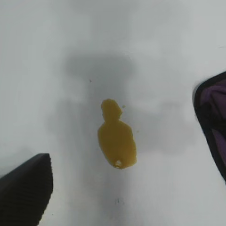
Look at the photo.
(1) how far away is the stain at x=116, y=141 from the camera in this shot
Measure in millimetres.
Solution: Maybe 291 mm.
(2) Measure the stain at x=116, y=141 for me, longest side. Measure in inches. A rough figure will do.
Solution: Roughly 3 in at its longest.
